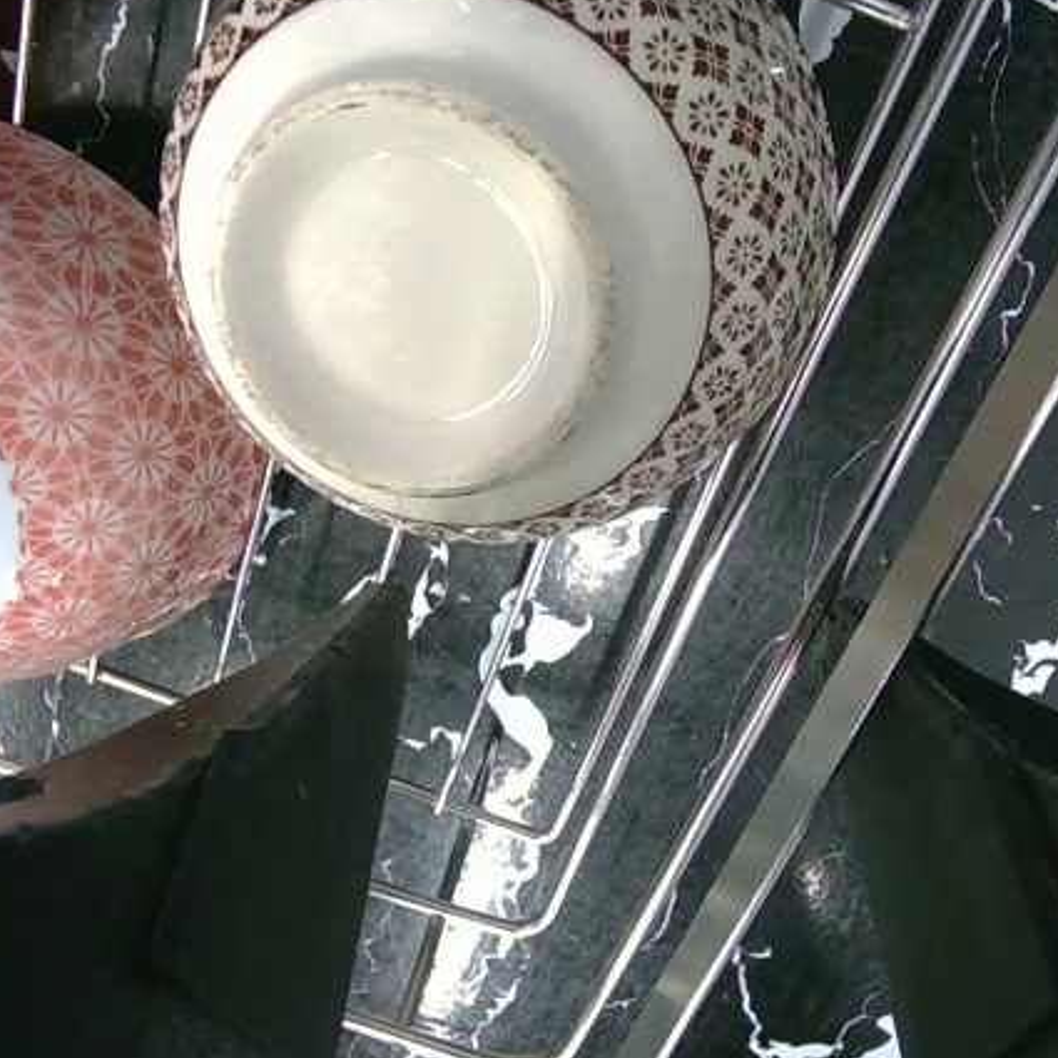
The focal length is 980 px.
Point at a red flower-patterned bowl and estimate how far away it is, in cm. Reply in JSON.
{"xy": [38, 479], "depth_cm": 16.2}
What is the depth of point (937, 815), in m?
0.10
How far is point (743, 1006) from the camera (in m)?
0.29
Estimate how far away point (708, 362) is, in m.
0.14
